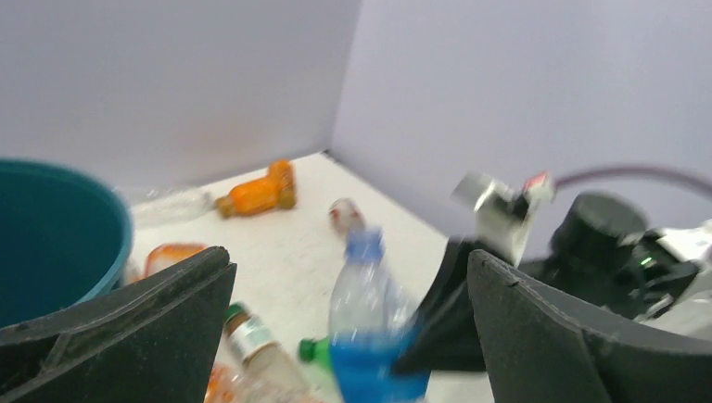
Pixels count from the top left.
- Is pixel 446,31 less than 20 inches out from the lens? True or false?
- False.
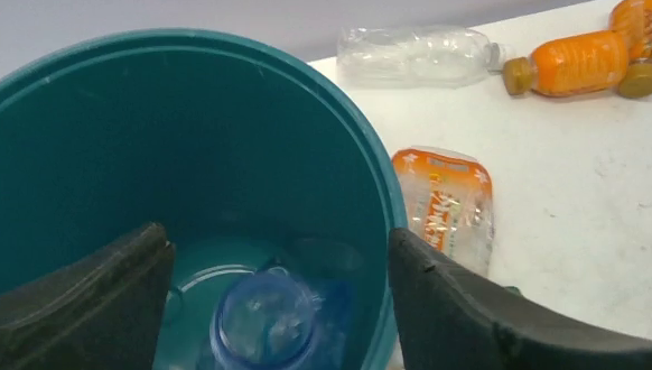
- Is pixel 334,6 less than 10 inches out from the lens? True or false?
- False.
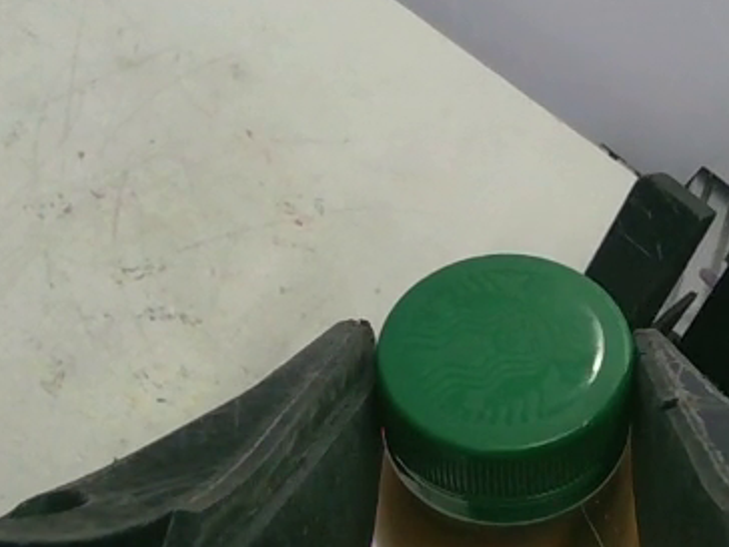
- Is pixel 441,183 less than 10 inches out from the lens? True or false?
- False.
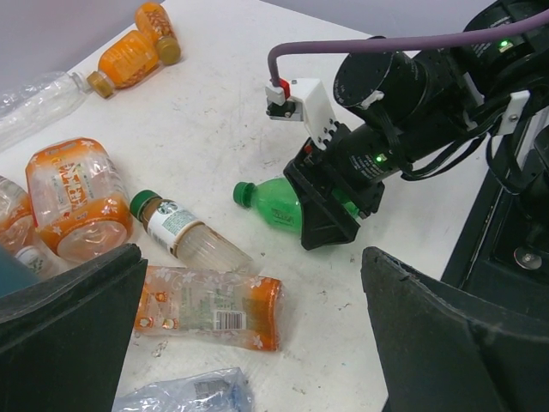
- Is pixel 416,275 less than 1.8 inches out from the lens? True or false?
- False.
